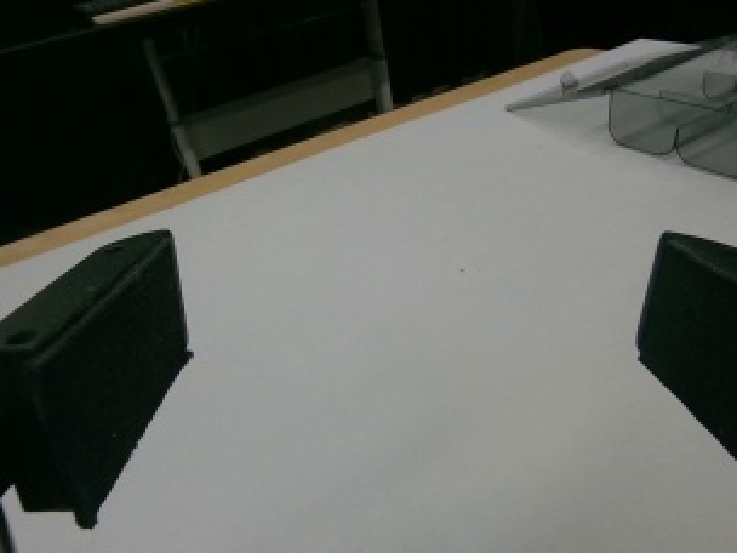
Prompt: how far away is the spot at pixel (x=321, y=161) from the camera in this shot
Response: 512mm

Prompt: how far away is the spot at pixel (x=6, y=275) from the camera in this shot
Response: 438mm

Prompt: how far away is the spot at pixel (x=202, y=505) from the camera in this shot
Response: 221mm

